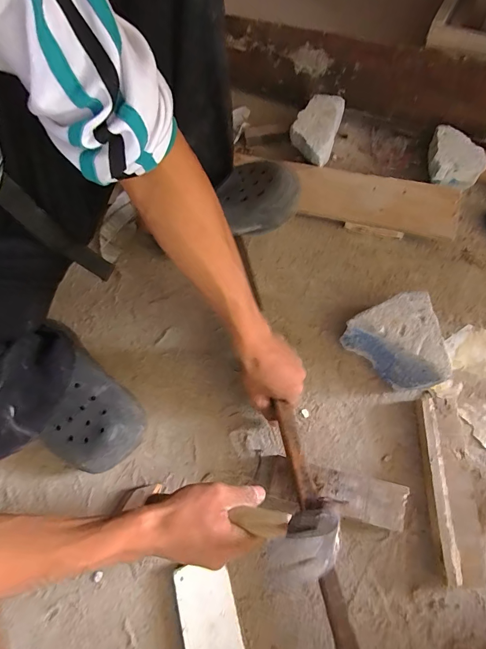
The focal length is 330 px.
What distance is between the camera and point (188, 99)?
15.01 inches

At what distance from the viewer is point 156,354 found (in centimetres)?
55.6

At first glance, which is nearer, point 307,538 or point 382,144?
point 307,538

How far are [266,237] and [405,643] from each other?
604 millimetres

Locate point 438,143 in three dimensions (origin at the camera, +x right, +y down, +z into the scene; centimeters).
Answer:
(35.5, -32.8, 56.6)

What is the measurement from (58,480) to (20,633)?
0.17m

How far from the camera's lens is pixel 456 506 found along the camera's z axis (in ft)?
1.32

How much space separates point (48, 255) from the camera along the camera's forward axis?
40.5 cm

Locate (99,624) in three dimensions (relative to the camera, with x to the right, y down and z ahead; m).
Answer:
(-0.172, 0.366, 0.436)

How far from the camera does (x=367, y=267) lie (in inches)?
22.53

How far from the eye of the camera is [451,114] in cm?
58.1

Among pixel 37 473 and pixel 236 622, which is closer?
pixel 236 622

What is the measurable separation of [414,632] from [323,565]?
0.22 m

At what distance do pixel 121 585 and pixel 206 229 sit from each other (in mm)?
454

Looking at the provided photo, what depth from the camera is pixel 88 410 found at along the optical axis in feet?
1.54

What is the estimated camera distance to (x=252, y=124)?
0.71m

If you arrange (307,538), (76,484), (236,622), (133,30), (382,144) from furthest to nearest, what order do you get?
1. (382,144)
2. (76,484)
3. (236,622)
4. (307,538)
5. (133,30)

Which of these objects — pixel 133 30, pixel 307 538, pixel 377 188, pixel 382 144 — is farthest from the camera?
pixel 382 144

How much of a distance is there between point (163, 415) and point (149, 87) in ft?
1.36

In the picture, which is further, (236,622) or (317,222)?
(317,222)

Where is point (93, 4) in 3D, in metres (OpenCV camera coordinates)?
(-0.085, -0.187, 0.200)

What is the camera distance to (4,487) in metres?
0.51

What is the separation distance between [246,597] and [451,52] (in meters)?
0.92
